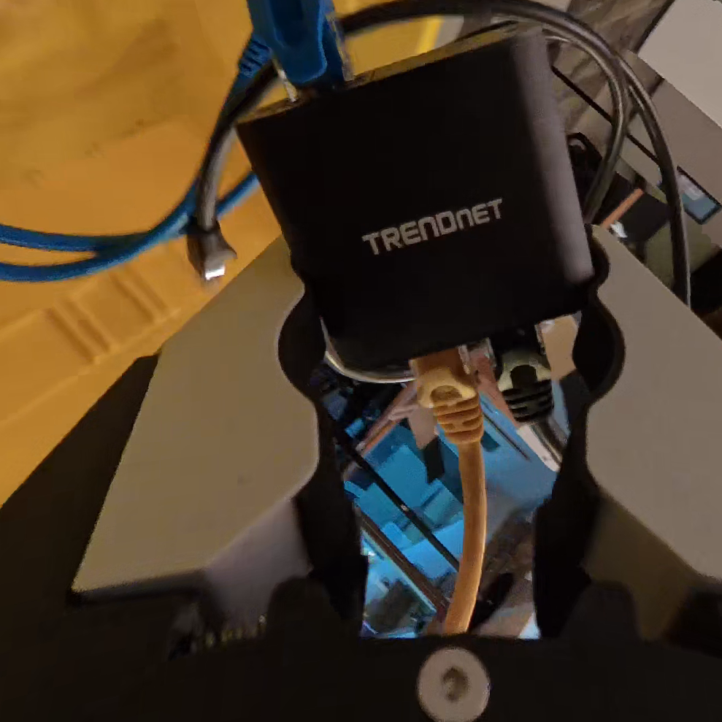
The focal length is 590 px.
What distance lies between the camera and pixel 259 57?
13.5 centimetres

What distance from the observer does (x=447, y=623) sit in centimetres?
15.4

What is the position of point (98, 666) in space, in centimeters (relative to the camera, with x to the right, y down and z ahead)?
(-2.3, 2.7, 6.3)

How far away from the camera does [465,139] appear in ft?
0.308

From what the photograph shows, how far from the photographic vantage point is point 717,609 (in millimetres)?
59

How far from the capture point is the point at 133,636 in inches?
2.54

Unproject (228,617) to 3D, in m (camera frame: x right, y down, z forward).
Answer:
(-0.013, 0.027, 0.073)

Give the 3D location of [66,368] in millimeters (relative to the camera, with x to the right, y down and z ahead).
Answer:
(-104, 0, 238)

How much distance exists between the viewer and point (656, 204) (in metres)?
2.566

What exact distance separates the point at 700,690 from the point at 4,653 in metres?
0.063

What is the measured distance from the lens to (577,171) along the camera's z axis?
2522mm

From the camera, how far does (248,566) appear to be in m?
0.071

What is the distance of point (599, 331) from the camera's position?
0.318ft
